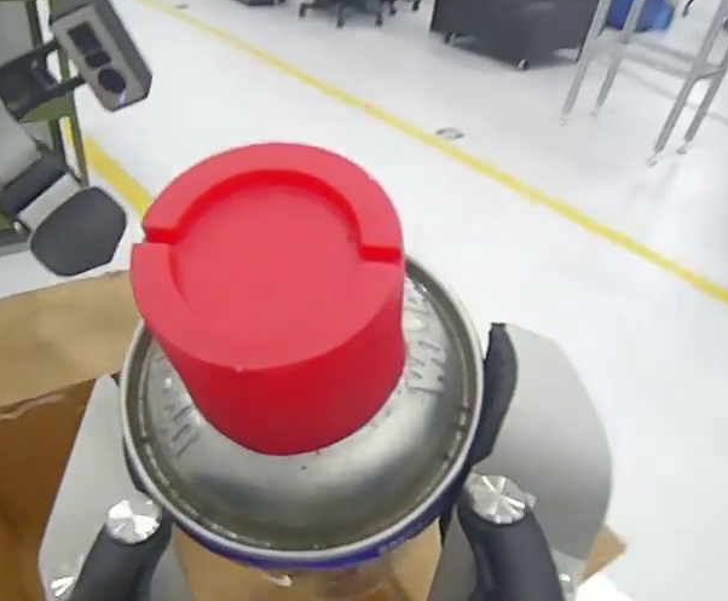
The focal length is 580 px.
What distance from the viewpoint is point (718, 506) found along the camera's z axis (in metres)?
1.419

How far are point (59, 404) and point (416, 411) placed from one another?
0.399m

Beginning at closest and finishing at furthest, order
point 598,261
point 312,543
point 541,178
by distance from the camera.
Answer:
point 312,543 → point 598,261 → point 541,178

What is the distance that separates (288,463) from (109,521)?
29mm

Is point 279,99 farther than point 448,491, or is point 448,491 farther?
point 279,99

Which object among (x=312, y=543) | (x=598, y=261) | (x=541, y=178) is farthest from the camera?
(x=541, y=178)

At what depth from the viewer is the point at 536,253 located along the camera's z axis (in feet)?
7.478

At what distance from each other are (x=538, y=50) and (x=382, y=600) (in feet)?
14.691

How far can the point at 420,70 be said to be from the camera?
3833 millimetres

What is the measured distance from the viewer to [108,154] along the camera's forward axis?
7.612 feet

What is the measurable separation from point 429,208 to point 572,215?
0.644 metres

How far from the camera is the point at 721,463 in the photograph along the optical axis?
1.537 meters

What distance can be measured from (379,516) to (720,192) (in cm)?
347.0

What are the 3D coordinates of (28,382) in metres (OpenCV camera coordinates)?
(-0.256, 0.060, 0.410)

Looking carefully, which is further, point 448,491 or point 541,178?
point 541,178

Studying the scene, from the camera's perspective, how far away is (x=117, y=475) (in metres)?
0.093

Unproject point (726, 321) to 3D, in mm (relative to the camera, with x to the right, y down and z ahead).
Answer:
(1286, 69, 2102)

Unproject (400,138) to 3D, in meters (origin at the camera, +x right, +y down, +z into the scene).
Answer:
(0.154, -0.797, 2.963)

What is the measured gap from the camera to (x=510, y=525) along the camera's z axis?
0.082 m

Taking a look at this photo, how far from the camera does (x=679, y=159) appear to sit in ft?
10.838

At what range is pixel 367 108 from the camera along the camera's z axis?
3.214 meters

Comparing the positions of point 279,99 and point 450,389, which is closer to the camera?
point 450,389
